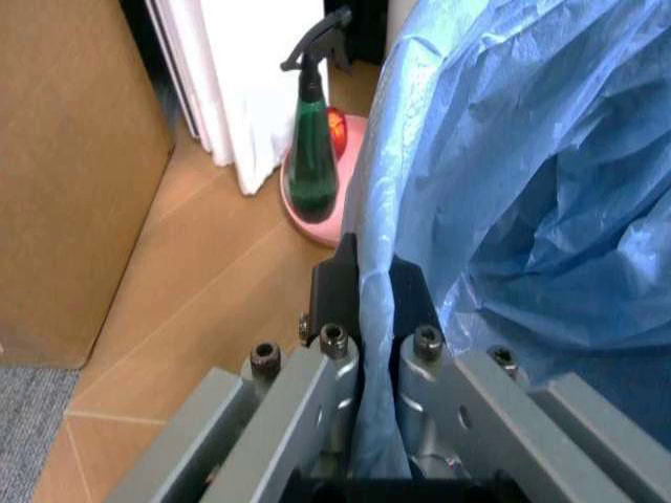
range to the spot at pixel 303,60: 41.6cm
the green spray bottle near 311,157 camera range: 49.1cm
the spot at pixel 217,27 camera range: 42.7cm
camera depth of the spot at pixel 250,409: 8.6cm
